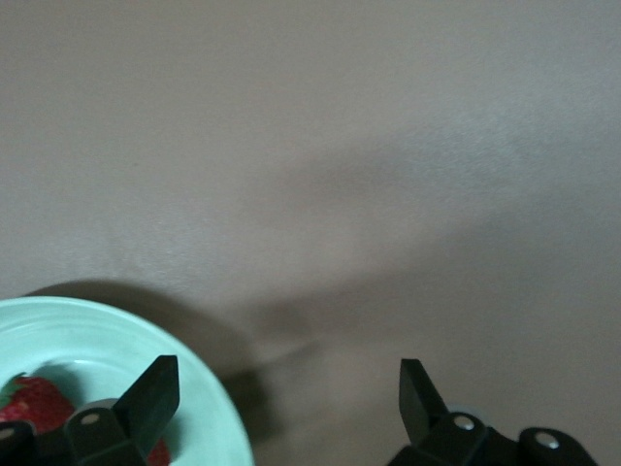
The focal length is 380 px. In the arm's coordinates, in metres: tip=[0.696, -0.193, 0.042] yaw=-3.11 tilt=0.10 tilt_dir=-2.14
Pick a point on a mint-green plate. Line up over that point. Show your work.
Mint-green plate: pixel (91, 347)
Spot straight below the gripper: (290, 348)
Offset right in the picture ≈ -0.104 m
Offset up in the picture ≈ 0.006 m
Picture right, in the arm's axes = (cos(yaw), sin(yaw)) = (cos(-3.11), sin(-3.11)) = (-1.000, -0.032)
Picture up, in the arm's axes = (-sin(yaw), cos(yaw)) = (0.032, -1.000)
Move = offset right × picture right + offset up × picture up = -0.104 × (-1.000, -0.032) + 0.006 × (0.032, -1.000) = (0.104, -0.003) m
Target = tip + move = (0.696, -0.193) + (0.104, -0.003) = (0.800, -0.196) m
Distance to move = √(0.104² + (-0.003)²) = 0.104 m
Lined up before moving (within 0.02 m)? 0.104 ≥ 0.02, so no
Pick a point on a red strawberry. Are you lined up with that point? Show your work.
Red strawberry: pixel (29, 398)
Spot straight below the gripper: (290, 348)
Offset right in the picture ≈ -0.124 m
Offset up in the picture ≈ -0.012 m
Picture right, in the arm's axes = (cos(yaw), sin(yaw)) = (cos(-3.11), sin(-3.11)) = (-1.000, -0.032)
Picture up, in the arm's axes = (-sin(yaw), cos(yaw)) = (0.032, -1.000)
Move = offset right × picture right + offset up × picture up = -0.124 × (-1.000, -0.032) + (-0.012) × (0.032, -1.000) = (0.124, 0.016) m
Target = tip + move = (0.696, -0.193) + (0.124, 0.016) = (0.820, -0.177) m
Distance to move = √(0.124² + 0.016²) = 0.125 m
Lined up (within 0.02 m)? 0.125 ≥ 0.02, so no
